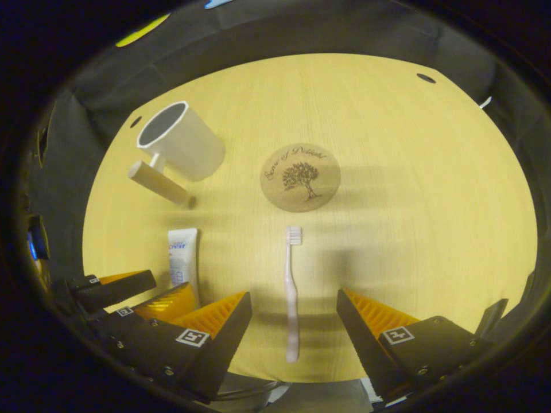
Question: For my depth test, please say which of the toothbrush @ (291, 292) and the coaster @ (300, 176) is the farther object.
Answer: The coaster

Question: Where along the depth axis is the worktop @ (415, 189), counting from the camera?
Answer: 17.1 cm

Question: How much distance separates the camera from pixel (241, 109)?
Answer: 27.9 cm

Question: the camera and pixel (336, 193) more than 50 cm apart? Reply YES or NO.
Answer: NO

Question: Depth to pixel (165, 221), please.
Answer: 25.4 cm

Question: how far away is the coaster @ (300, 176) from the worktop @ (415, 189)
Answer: 14.3 cm

